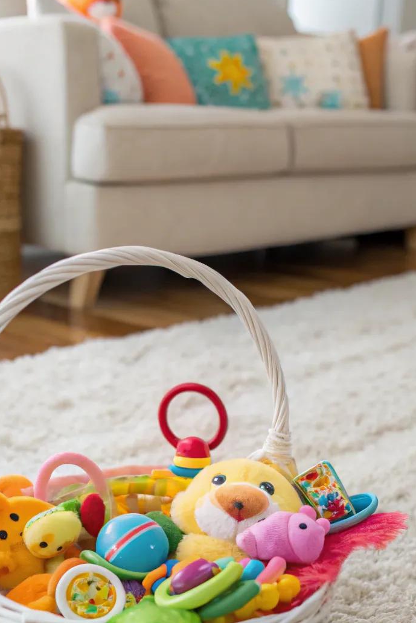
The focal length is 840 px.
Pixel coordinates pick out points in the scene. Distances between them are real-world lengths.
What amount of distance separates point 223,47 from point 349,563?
234cm

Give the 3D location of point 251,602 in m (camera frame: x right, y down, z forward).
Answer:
(0.03, 0.23, 0.66)

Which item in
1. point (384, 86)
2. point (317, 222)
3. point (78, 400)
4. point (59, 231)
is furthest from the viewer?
point (384, 86)

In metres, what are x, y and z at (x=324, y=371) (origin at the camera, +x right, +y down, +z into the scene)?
(0.24, 0.13, 1.76)

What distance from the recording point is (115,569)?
73cm

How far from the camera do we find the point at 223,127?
2.39 meters

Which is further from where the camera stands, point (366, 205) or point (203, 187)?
point (366, 205)

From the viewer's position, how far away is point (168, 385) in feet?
5.29

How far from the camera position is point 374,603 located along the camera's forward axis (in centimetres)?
92

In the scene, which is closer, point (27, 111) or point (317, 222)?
point (27, 111)

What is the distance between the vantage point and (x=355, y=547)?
0.74m

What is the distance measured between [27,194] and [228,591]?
187 centimetres

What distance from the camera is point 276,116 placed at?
2.66m

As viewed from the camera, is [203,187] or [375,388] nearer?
[375,388]

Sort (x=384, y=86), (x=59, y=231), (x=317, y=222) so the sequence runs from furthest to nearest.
(x=384, y=86)
(x=317, y=222)
(x=59, y=231)

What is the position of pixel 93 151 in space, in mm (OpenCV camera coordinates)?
(-288, -403, 2137)

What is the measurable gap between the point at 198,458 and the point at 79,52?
154 cm

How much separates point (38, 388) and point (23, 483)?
2.32 feet

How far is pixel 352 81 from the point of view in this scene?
129 inches

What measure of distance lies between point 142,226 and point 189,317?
0.28 metres

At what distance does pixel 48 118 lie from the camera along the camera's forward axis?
2241 millimetres

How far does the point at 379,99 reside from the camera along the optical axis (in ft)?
11.3

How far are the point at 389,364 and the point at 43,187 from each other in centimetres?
107
